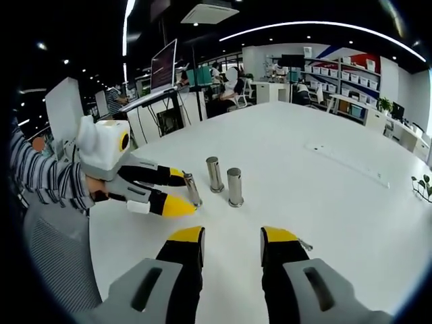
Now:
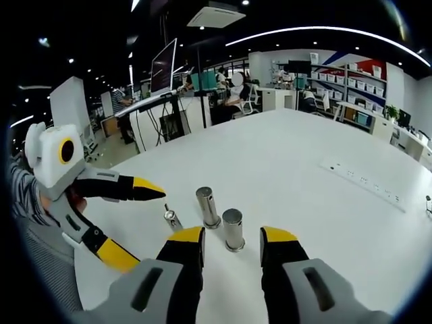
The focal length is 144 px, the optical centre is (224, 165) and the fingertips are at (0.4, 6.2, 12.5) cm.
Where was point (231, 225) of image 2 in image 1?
[233, 177]
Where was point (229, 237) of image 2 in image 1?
[231, 193]
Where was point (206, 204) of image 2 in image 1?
[214, 170]
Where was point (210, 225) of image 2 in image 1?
[216, 189]
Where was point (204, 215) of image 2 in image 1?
[211, 181]
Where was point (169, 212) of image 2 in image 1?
[188, 174]
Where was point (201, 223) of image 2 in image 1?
[208, 189]
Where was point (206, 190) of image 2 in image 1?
[214, 158]
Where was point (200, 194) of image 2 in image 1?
[209, 161]
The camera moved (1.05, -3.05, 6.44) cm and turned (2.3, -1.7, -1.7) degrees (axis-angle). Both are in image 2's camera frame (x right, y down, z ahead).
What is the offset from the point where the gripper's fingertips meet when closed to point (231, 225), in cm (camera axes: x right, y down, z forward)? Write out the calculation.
In image 1: (233, 177)
Lens distortion: small
Corrected for the turn = (233, 177) rotated by (-2.3, 1.7, 1.7) degrees = (237, 183)
Parallax in y = 183 - 225 = -42 px
Pixels from centre = 183 - 165 = 18 px
Depth = (focal length * move down - pixels from centre * move ahead) / parallax = (144 * (-3.05) - 18 * 6.44) / (-42) = (-439.2 - 115.92) / (-42) = -555.12 / (-42) = 13.2 cm
Right of the camera: about 0.7 cm
Down from the camera: about 5.9 cm
Offset = (right, down, depth) - fingertips = (0.7, 5.9, 13.2) - (0.4, 6.2, 12.5) = (0.3, -0.3, 0.7) cm
Would closing now pinch that exact spot? maybe
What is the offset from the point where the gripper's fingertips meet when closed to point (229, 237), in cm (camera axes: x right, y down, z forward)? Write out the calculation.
In image 1: (231, 193)
Lens distortion: too large to triangulate
Depth by eye: about 14.2 cm
Right of the camera: about 0.5 cm
Down from the camera: about 7.8 cm
Offset = (right, down, depth) - fingertips = (0.5, 7.8, 14.2) - (0.4, 6.2, 12.5) = (0.1, 1.6, 1.7) cm
Would closing now pinch that exact spot? no
